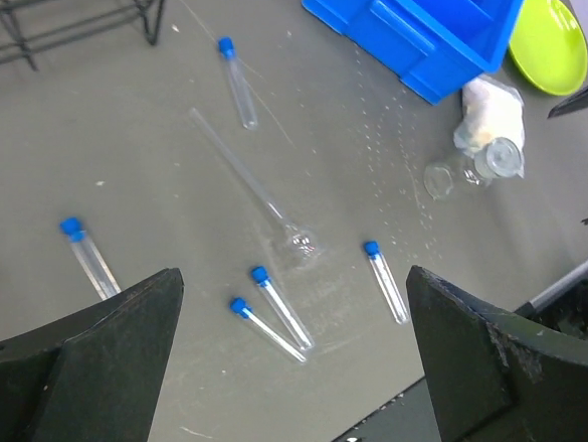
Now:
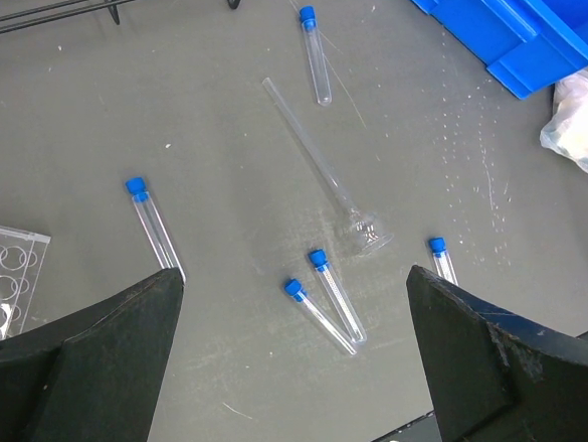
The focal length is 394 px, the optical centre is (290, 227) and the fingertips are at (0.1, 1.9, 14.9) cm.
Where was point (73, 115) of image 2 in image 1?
out of view
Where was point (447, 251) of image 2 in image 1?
[381, 252]
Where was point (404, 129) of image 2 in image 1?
[330, 143]
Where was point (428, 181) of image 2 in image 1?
[357, 190]
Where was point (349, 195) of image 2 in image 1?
[283, 212]
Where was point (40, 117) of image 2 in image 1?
out of view
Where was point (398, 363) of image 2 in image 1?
[347, 364]
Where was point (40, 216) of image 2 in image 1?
out of view
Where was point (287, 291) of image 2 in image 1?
[233, 309]
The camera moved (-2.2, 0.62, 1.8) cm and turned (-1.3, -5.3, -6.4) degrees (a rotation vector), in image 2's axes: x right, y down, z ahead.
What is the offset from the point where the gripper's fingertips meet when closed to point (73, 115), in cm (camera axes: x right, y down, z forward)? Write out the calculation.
In image 1: out of view, so can't triangulate
Depth by eye ≈ 29.2 cm
Right of the camera ≈ -16.3 cm
Down from the camera ≈ -8.4 cm
Offset = (right, down, depth) - fingertips = (-16.3, -8.4, 29.2) - (0.1, 1.9, 14.9) = (-16.4, -10.3, 14.3) cm
Would the fingertips close on that exact spot? no
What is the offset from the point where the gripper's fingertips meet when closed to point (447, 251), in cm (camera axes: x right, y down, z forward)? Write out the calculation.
In image 1: (381, 252)
Lens distortion: small
With the camera's turn undone = (381, 252) rotated by (1.3, 5.3, 6.4) degrees = (417, 256)
Shift in x = 417 - 447 = -30 px
Pixels from centre = 417 - 290 = 127 px
Depth = (focal length · move right - pixels from centre · move ahead) / shift = (394 · (-2.2) - 127 · 1.8) / (-30) = (-866.8 - 228.6) / (-30) = -1095.4 / (-30) = 36.5 cm
Right of the camera = (x - centre x) · depth / focal length = (447 - 290) · 36.5 / 394 = 14.5 cm
Down from the camera = (y - centre y) · depth / focal length = (251 - 227) · 36.5 / 394 = 2.2 cm
Offset = (right, down, depth) - fingertips = (14.5, 2.2, 36.5) - (0.1, 1.9, 14.9) = (14.4, 0.3, 21.6) cm
Would the fingertips close on that exact spot? no
